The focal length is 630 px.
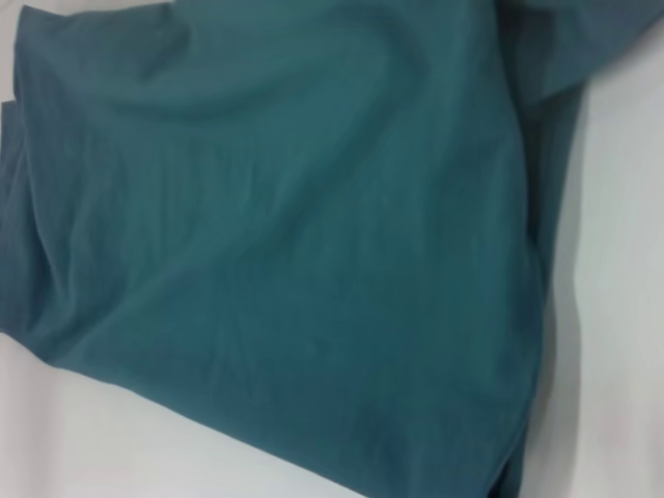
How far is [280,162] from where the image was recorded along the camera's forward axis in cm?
33.2

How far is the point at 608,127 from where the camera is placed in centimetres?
23.0

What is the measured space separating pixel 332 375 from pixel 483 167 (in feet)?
0.38

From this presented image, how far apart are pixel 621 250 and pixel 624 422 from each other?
5.9 cm

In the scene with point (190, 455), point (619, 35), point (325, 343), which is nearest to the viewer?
point (619, 35)

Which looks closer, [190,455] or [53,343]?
[190,455]

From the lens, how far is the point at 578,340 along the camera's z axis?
228mm

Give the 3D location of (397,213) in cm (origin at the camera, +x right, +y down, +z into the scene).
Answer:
(2.6, -1.7, 27.8)

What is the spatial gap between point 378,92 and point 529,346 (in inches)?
5.12

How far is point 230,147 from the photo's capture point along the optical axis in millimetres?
360

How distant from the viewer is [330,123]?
30.5 cm

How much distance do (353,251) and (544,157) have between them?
0.09 m

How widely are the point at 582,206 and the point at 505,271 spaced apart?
0.119ft

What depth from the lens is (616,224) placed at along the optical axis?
0.737 feet

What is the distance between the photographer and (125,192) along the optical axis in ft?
1.40

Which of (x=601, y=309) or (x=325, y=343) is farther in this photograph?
(x=325, y=343)

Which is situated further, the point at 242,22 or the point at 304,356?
the point at 242,22

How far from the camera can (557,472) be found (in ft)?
0.74

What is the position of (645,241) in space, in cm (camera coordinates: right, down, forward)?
(10.6, -0.3, 21.8)

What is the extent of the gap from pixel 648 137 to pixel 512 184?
0.160 feet

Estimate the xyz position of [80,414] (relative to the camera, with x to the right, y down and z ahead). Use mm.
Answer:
(-174, 111, 429)

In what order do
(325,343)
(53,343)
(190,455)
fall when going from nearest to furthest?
(325,343) → (190,455) → (53,343)

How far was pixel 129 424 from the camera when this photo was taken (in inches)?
15.39
